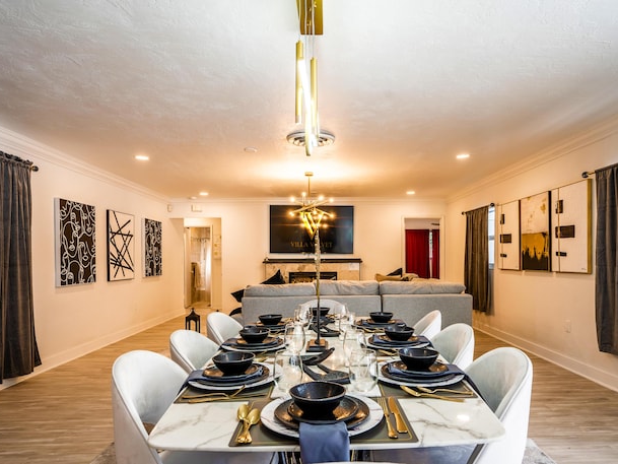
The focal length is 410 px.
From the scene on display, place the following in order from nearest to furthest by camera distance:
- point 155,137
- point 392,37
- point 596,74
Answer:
point 392,37 < point 596,74 < point 155,137

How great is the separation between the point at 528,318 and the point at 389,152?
9.05 feet

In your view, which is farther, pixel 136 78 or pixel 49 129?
pixel 49 129

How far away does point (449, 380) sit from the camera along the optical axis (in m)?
1.53

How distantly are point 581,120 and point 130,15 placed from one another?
371 centimetres

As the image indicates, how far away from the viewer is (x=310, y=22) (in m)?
2.06

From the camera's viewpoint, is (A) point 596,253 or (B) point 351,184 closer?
(A) point 596,253

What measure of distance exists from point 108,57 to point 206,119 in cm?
118

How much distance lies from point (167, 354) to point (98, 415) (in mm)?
1934

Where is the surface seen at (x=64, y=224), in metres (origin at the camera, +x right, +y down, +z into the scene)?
(-2.83, -0.08, 4.80)

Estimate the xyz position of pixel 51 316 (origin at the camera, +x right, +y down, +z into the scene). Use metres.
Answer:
(-2.87, 0.94, 4.62)

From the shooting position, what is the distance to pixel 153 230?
7.55 meters

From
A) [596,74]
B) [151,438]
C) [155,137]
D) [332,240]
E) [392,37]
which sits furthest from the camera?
[332,240]

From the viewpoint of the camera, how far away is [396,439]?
109 cm

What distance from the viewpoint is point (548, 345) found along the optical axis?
4.77m

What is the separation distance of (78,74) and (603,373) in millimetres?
4984

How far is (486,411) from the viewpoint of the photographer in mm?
1267

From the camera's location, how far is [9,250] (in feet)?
12.4

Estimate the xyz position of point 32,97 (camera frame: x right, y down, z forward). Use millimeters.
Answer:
(-2063, -1001, 3105)

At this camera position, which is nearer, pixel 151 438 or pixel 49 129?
pixel 151 438

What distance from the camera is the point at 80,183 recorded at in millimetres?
5253

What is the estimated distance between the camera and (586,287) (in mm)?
4126

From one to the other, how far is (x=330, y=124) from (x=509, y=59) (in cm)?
160
